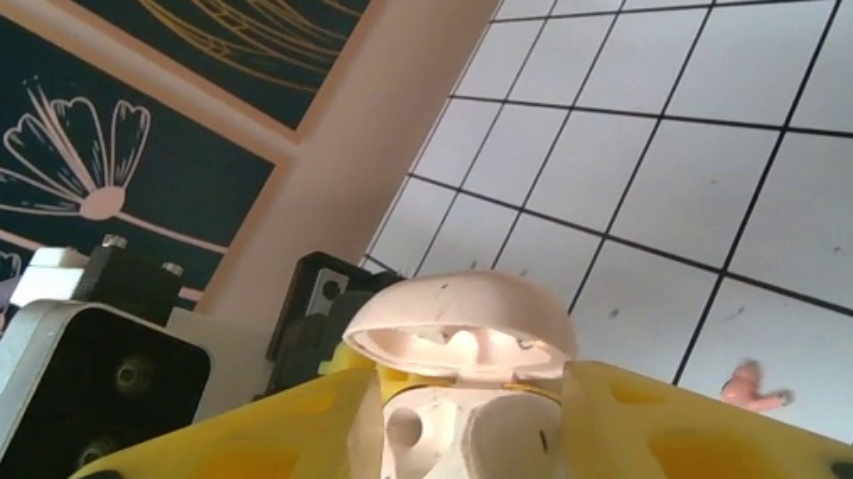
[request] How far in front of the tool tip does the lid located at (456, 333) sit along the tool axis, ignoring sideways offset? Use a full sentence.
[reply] Ignoring sideways offset, the lid located at (456, 333) is ahead of the fingertips along the approach axis by 0.8 in.
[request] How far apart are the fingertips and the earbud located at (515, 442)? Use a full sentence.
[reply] From the fingertips, the distance to the earbud located at (515, 442) comes to 0.6 in.
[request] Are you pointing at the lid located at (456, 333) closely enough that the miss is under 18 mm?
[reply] Yes.
